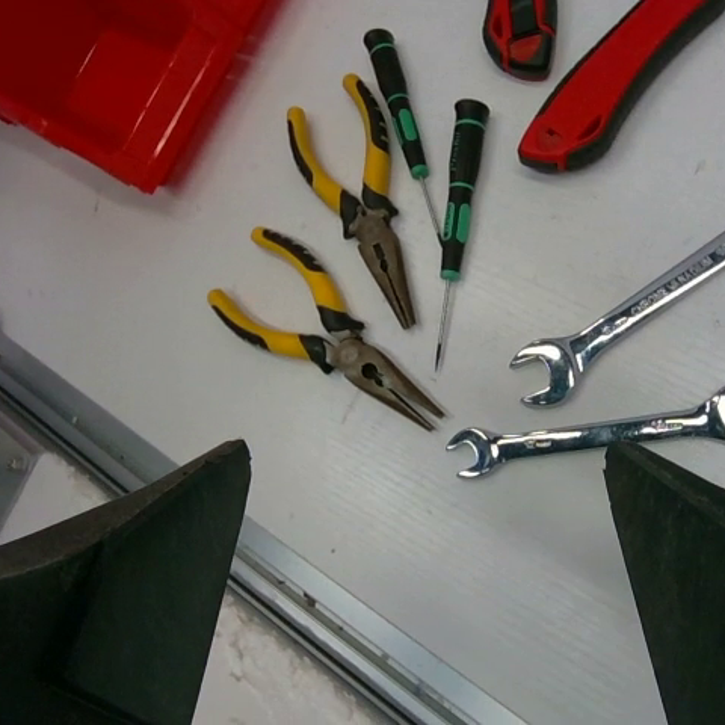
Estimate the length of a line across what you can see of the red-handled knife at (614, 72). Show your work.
Physical span ≈ 3.3 cm
Endpoints: (590, 52), (641, 94)
Span in the image = √((641 − 590)² + (94 − 52)²) = 66 px
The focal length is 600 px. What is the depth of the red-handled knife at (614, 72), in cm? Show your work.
Distance from the camera = focal length × physical span / span in the image = 600 × 3.3 / 66 = 30.0 cm
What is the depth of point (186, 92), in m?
0.364
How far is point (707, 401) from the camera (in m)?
0.260
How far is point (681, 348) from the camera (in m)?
0.268
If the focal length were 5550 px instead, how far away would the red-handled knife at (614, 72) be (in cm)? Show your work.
Distance from the camera = focal length × physical span / span in the image = 5550 × 3.3 / 66 = 277.5 cm
